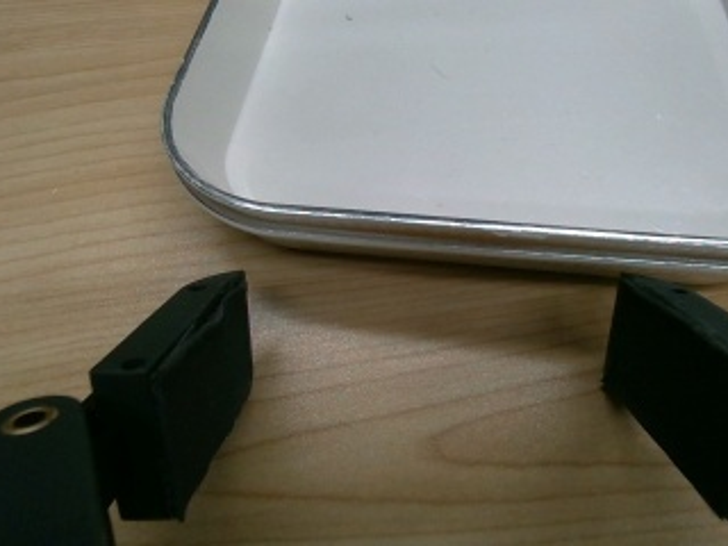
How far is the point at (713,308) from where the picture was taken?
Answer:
7.4 cm
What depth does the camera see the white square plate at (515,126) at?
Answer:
12.8 cm
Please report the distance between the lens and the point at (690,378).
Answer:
6.9 cm
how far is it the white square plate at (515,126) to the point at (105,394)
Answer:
11.1 cm
